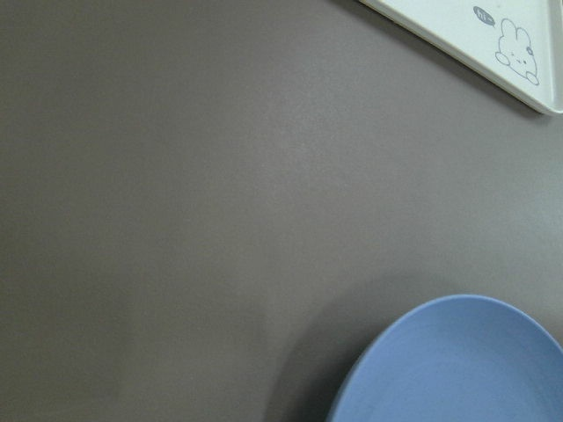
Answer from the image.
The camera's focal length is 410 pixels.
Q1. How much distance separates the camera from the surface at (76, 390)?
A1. 17.3 cm

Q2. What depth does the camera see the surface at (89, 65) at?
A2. 21.1 cm

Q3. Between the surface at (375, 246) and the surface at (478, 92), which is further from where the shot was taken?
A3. the surface at (478, 92)

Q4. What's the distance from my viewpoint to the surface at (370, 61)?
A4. 30.4 cm

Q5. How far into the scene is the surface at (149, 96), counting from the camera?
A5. 22.1 cm

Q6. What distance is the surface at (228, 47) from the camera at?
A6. 25.2 cm

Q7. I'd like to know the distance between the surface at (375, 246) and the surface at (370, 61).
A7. 14.1 cm

